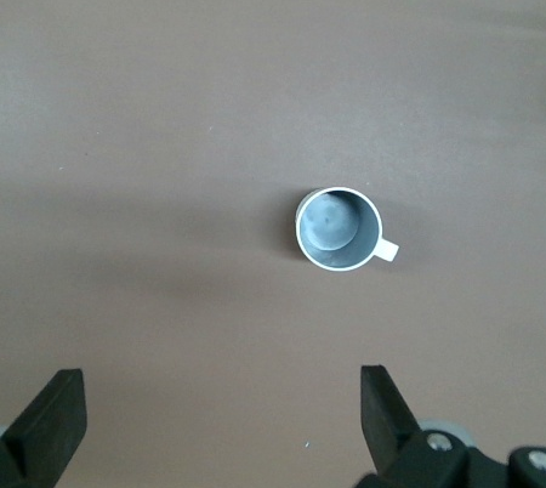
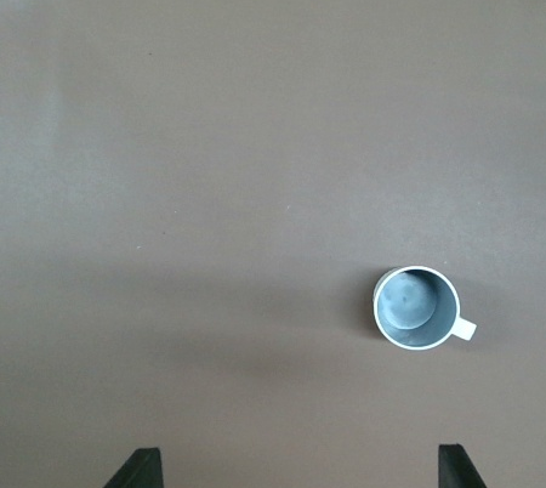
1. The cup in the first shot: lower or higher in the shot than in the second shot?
higher
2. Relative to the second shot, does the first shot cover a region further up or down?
down
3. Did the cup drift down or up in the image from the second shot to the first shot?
up
